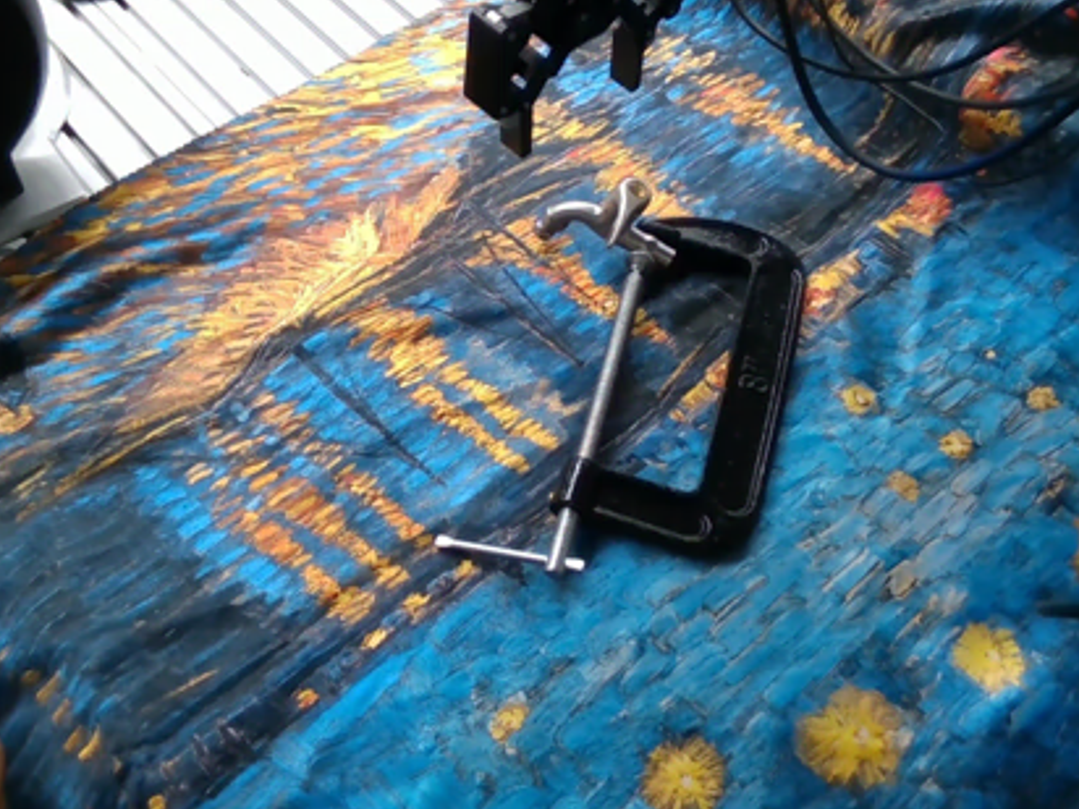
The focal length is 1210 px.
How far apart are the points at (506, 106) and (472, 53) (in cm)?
3.8
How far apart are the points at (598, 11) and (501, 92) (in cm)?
7.5
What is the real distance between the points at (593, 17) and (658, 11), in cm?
6.5
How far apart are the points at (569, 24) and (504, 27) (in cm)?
4.6
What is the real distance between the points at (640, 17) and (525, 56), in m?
0.08
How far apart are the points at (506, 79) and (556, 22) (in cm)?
4.2
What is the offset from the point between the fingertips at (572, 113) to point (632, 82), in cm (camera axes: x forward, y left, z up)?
0.8, -3.8, 2.1
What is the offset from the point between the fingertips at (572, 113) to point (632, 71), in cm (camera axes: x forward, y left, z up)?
0.3, -3.8, 2.7
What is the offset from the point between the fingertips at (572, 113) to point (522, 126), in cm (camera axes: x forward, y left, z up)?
-4.2, 3.1, -1.6
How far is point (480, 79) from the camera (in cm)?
68.3
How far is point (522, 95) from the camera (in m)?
0.69
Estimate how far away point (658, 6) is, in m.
0.73
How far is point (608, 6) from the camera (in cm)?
69.0
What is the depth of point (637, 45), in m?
0.74
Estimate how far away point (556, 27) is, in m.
0.67
